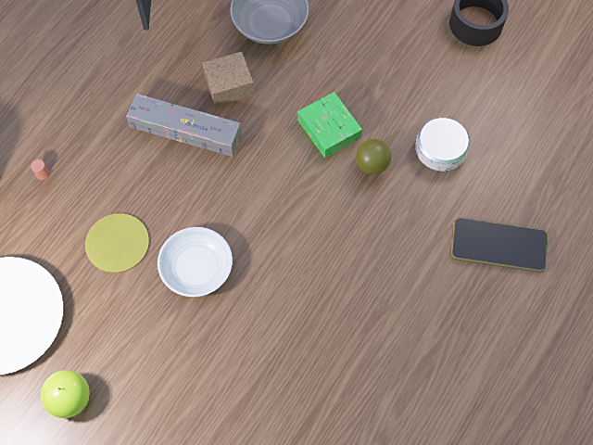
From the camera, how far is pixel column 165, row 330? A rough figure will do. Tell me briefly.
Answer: 1.3 meters or so.
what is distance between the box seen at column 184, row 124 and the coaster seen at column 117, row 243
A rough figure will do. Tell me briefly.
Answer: Close to 0.2 meters.
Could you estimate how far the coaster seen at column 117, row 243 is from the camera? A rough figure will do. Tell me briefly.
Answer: Approximately 1.3 meters.
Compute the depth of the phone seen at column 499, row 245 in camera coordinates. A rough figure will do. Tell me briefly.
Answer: About 1.3 meters.
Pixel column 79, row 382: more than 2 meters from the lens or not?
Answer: no
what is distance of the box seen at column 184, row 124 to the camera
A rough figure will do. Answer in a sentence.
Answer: Its depth is about 1.4 meters.
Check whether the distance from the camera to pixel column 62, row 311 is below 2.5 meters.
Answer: yes
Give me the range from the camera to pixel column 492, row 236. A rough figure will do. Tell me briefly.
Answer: 1.3 meters or so.
